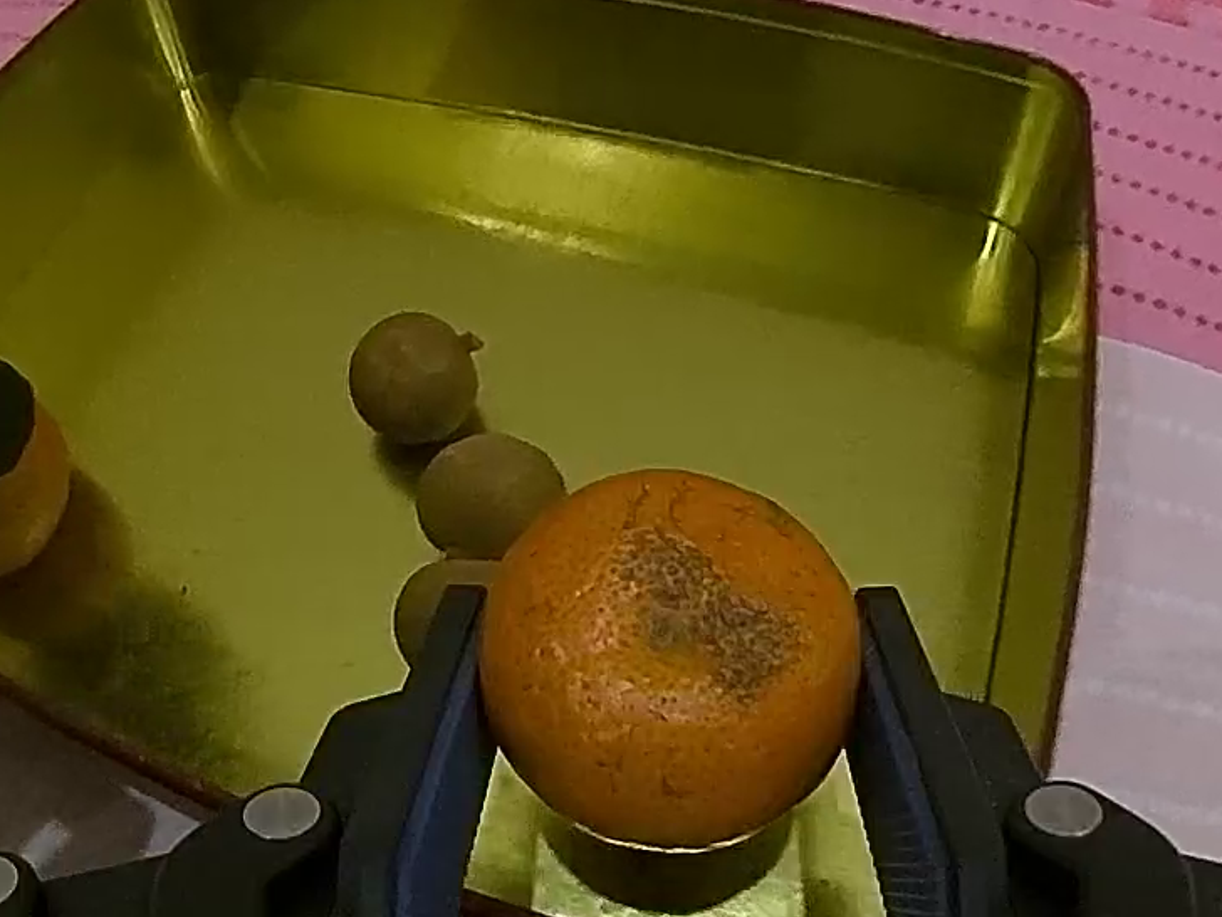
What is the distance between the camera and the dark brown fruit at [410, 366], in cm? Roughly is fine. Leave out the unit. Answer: 18
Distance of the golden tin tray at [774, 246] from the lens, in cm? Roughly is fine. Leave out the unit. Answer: 23
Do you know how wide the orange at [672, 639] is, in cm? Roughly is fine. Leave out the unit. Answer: 4
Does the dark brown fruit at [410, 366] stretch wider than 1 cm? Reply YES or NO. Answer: YES
